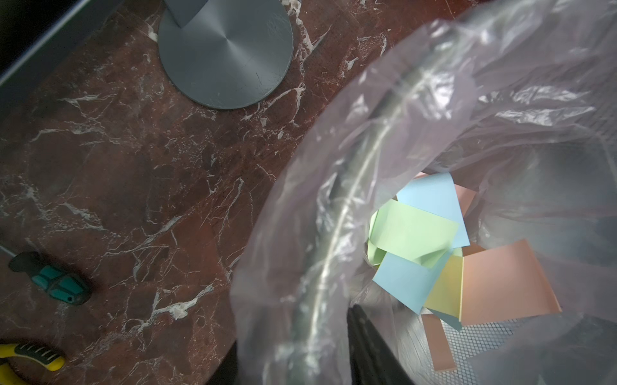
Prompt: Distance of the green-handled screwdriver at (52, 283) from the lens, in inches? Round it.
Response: 11 inches.

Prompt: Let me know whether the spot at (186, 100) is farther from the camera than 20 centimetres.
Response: Yep.

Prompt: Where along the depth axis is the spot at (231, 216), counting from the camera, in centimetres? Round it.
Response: 32 centimetres.

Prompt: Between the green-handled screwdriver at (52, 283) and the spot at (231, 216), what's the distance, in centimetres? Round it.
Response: 23 centimetres.

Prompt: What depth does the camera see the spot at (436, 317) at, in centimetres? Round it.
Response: 24 centimetres.

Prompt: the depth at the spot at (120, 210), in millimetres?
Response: 309 millimetres.

